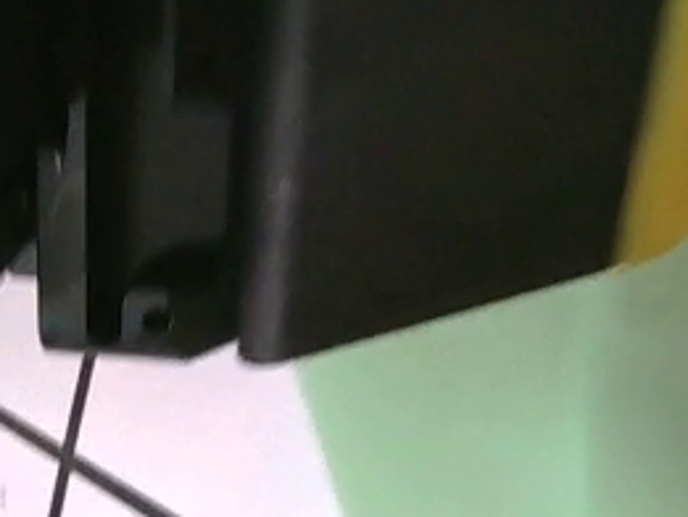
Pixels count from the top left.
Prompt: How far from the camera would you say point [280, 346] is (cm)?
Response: Estimated at 9.7 cm.

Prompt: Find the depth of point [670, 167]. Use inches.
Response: The camera is 3.7 in from point [670, 167].

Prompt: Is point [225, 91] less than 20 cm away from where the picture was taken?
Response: Yes

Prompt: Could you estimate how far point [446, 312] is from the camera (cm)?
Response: Roughly 9.7 cm.

